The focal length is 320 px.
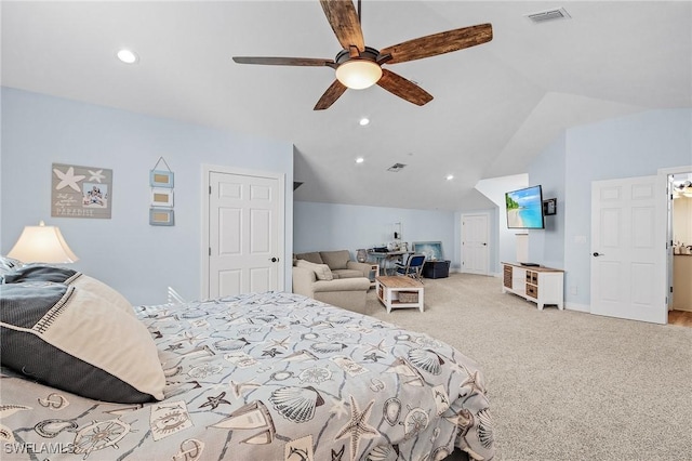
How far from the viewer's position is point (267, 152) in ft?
14.6

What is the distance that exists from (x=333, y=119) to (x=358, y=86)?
237 centimetres

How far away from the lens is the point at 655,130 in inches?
173

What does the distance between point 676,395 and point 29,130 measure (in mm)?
5921

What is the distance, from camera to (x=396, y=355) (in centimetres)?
133

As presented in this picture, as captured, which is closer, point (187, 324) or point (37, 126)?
point (187, 324)

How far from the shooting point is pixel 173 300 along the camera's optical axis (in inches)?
145

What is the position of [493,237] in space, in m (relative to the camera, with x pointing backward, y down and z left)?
(-9.23, 0.20, -4.25)

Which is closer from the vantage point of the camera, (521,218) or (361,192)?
(521,218)

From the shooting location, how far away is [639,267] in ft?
14.7

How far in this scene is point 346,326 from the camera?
1.72 m

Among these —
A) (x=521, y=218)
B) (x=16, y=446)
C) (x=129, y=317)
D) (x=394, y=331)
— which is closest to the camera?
(x=16, y=446)

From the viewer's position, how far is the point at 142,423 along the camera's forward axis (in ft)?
2.74

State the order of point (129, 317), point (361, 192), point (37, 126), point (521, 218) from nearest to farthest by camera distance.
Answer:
point (129, 317) < point (37, 126) < point (521, 218) < point (361, 192)

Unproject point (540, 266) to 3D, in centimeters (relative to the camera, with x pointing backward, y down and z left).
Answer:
(-572, 65, -347)

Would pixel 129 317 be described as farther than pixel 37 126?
No

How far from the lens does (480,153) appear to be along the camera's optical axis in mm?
6297

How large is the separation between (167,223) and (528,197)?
19.0 feet

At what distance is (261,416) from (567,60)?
440cm

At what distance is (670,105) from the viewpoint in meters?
4.12

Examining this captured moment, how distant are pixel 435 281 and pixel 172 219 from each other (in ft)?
20.8

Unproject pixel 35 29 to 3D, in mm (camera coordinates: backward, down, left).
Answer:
(-2578, -1615, 2504)

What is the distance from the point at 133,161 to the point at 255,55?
5.79ft
